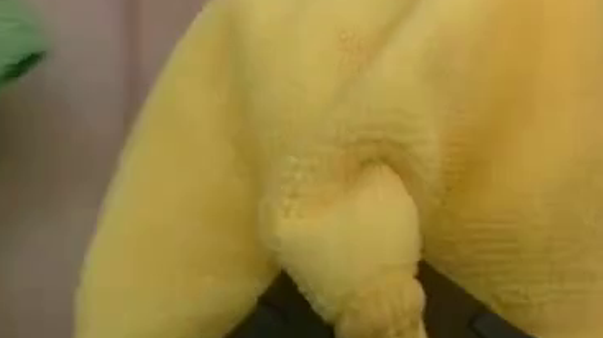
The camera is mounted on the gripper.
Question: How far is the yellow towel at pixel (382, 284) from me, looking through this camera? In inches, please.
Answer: 2.8 in

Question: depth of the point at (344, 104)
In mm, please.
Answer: 88 mm

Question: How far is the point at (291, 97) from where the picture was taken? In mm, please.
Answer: 95 mm

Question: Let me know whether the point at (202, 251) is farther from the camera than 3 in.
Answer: Yep

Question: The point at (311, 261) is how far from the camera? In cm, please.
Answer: 7.5 cm

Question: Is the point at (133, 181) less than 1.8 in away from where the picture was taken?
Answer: Nope

